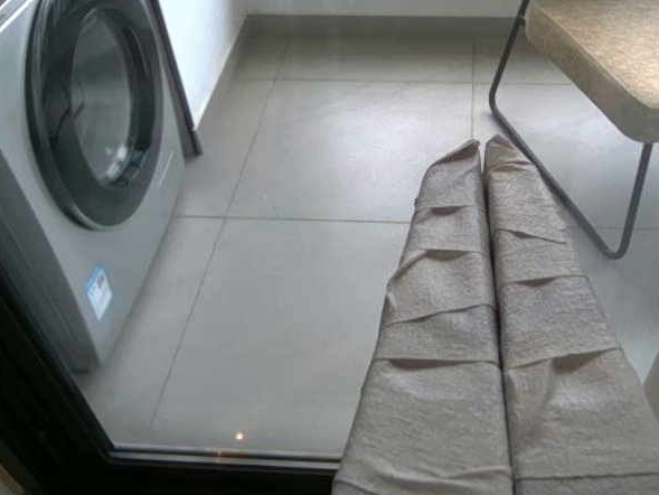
> I want to know how far the spot at pixel (x=208, y=193) is from the camera. No need to be exact. Tell me briefly.
That's 1.8 metres.
> Find the washing machine and give the pixel.
(x=37, y=85)
